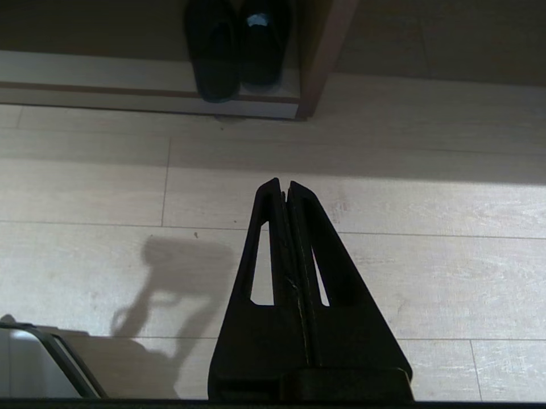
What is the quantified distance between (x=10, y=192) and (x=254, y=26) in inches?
22.63

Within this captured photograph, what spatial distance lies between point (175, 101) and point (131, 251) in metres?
0.310

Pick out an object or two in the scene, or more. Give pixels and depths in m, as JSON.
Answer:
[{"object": "slippers", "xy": [235, 48], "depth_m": 0.732}]

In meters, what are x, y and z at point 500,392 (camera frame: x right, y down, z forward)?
(0.402, 0.335, 0.664)

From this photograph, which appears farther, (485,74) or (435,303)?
(485,74)

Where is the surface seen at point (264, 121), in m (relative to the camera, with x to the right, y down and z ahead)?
(-0.022, -0.179, 0.794)

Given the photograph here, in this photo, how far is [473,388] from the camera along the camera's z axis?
25.97 inches

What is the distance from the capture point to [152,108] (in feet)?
2.461

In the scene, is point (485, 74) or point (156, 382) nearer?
point (156, 382)

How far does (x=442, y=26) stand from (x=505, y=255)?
590 millimetres

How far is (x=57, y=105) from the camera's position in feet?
2.405

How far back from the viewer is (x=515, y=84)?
924mm

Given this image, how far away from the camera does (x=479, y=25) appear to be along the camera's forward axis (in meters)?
0.974

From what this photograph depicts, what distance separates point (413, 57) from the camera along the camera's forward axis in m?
0.906

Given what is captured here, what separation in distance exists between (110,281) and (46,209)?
0.616ft

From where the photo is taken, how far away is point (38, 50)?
0.690 metres

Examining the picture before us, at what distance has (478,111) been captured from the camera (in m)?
0.881
